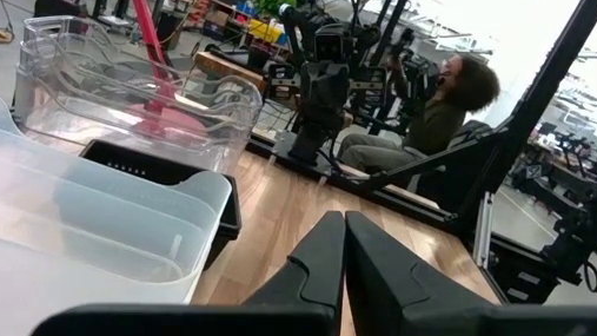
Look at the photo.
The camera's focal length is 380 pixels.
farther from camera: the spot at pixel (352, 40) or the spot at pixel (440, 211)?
the spot at pixel (440, 211)

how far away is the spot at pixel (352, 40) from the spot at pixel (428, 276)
0.625 meters

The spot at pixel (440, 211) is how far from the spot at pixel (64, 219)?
0.706 meters

